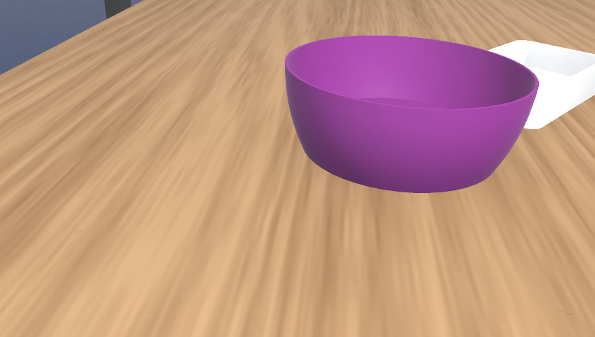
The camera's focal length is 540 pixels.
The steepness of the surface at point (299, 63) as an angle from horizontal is 85 degrees.
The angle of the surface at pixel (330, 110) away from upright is 5 degrees.
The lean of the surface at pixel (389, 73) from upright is 13 degrees.
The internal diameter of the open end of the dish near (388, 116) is 12.1 cm.
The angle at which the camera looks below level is 27 degrees.
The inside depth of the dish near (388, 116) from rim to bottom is 3.7 cm.
